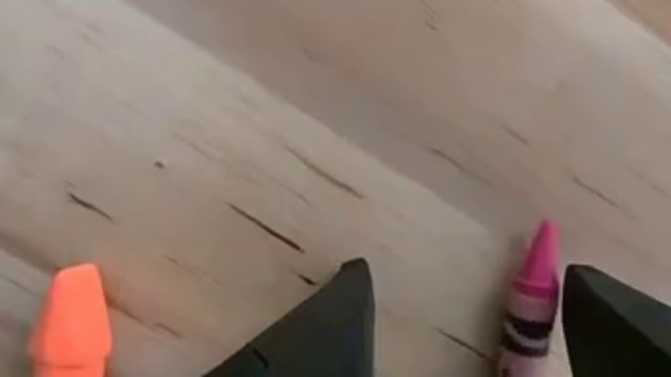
What does the arm have to do, in the gripper's frame, to bring its fingertips to the pink crayon located at column 509, row 368?
Answer: 6 mm to the right, then 16 mm down, then 1 mm back.
